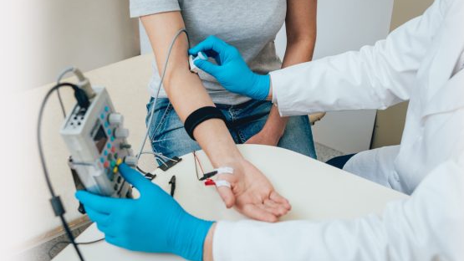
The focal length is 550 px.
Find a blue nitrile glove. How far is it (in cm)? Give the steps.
Position in the image: (231, 69)
Edges: (196, 43), (266, 95)
Apparent span = sqrt((266 - 196)**2 + (95 - 43)**2) = 87 px
Actual span ~ 19.0 cm
Depth = focal length * actual span / apparent span = 550 * 19.0 / 87 = 120.1 cm
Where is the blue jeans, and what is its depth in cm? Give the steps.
Position in the image: (237, 124)
Edges: (149, 127), (310, 129)
Apparent span = sqrt((310 - 149)**2 + (129 - 127)**2) = 161 px
Actual span ~ 39.6 cm
Depth = focal length * actual span / apparent span = 550 * 39.6 / 161 = 135.3 cm
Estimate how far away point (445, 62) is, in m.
1.021
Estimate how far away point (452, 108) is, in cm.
96.3
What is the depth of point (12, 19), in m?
1.637
